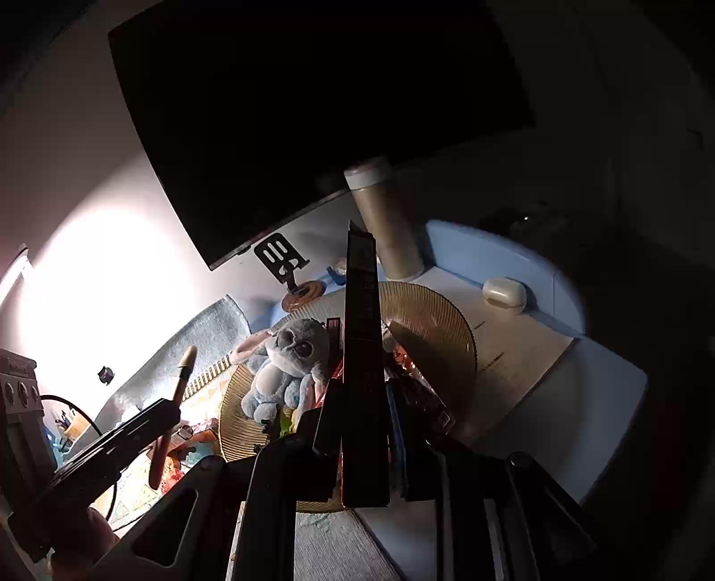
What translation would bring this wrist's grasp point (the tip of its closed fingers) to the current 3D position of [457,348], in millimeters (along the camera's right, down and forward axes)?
(82, -7, 95)

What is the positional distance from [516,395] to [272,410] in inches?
9.89

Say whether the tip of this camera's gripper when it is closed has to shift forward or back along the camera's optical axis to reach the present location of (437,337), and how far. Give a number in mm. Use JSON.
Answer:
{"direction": "forward", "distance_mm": 125}

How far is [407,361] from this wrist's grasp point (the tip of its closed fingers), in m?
0.141

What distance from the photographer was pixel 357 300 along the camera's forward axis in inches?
5.83

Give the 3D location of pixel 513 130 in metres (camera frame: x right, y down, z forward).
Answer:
(0.401, -0.483, 0.518)

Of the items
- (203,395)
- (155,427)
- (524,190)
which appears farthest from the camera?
(524,190)

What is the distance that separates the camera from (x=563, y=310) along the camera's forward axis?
251mm

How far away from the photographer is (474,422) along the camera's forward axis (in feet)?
0.763

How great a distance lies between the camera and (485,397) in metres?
0.246

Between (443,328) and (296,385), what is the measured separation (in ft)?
0.519

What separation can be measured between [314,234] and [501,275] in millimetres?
369

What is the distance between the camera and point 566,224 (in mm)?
665

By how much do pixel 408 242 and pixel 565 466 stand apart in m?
0.363

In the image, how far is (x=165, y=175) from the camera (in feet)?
0.941

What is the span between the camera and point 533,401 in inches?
8.66

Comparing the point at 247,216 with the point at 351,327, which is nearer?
the point at 351,327

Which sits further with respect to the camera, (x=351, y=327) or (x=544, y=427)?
(x=544, y=427)

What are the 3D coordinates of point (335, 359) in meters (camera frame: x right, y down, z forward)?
(-0.026, 0.049, 0.290)

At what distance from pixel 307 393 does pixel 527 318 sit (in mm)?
271

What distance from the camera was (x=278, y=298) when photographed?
0.561 metres

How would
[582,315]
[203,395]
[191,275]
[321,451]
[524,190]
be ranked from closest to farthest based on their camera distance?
[321,451] < [582,315] < [203,395] < [191,275] < [524,190]

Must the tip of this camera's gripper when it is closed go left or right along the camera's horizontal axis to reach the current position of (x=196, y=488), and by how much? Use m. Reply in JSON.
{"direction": "left", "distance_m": 0.051}

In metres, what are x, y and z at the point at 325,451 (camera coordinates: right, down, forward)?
(-0.012, 0.046, 0.084)

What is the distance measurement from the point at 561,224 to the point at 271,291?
0.857 metres

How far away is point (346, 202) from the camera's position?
0.539 metres

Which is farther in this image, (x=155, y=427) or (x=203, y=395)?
(x=203, y=395)
